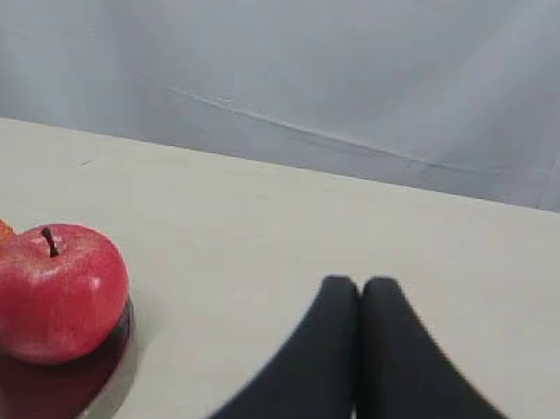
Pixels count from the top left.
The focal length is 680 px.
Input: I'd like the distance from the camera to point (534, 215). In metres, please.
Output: 0.644 m.
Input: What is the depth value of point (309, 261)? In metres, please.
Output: 0.555 m.
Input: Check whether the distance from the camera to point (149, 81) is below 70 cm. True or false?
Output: False.
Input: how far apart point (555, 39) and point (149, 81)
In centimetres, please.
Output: 62.6 cm.
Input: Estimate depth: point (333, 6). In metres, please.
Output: 0.991 m.
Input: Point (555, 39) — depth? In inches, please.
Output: 36.2 in.
